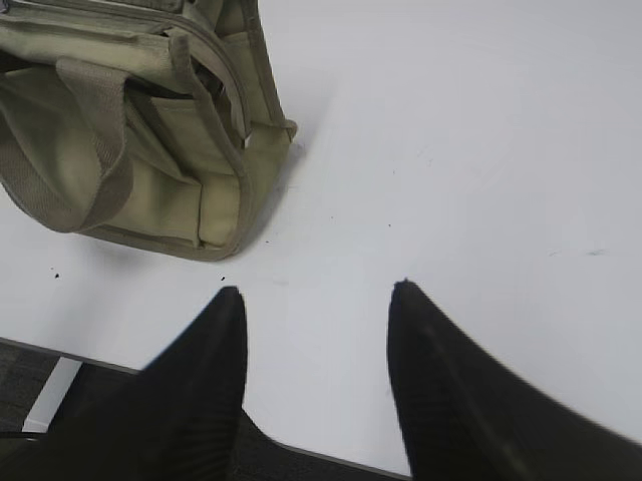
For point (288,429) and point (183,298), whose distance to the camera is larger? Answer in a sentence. That would be point (183,298).
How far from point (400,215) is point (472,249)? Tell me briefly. Approximately 0.061 m.
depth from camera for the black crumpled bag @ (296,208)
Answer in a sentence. There isn't a black crumpled bag in this view.
